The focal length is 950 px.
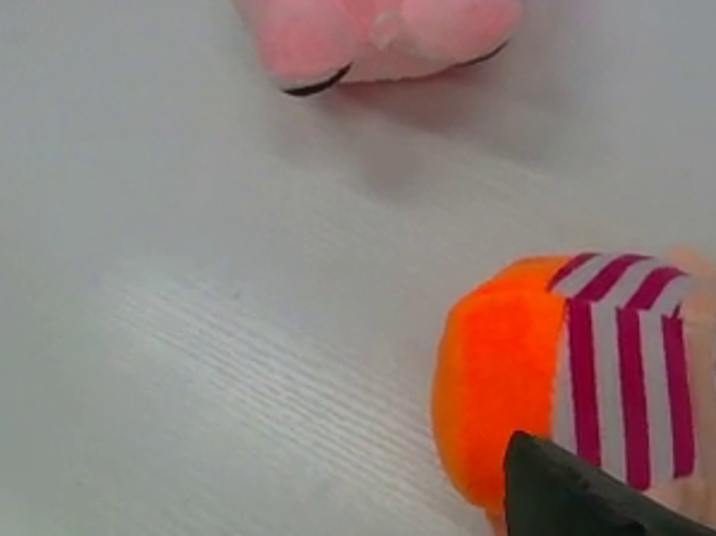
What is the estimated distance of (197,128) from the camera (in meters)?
0.398

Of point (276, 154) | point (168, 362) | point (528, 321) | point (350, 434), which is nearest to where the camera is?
point (528, 321)

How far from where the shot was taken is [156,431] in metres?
0.350

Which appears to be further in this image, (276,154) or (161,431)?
(276,154)

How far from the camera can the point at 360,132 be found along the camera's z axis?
1.245 feet

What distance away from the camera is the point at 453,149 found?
0.367 m

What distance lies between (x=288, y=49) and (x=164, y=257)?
10.7 centimetres

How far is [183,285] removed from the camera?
1.219 ft

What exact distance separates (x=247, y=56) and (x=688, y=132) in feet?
0.582

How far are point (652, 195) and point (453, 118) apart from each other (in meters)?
0.079

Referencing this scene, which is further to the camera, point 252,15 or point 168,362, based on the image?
point 168,362

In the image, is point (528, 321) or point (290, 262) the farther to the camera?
point (290, 262)

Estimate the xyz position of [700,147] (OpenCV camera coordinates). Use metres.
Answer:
(0.118, -0.041, 0.345)

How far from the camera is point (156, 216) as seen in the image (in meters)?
0.387

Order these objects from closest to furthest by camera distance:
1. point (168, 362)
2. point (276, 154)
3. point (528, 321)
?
point (528, 321) < point (168, 362) < point (276, 154)

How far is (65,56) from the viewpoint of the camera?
17.01 inches

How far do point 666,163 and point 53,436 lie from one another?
0.249m

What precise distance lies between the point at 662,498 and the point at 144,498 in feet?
0.609

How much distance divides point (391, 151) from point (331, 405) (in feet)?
0.335

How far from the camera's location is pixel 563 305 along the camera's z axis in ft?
0.840

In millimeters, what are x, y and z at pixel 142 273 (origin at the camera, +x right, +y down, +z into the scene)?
(-87, 3, 378)

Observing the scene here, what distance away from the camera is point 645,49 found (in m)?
0.365

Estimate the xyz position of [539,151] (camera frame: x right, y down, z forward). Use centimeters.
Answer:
(6.6, -4.2, 35.8)
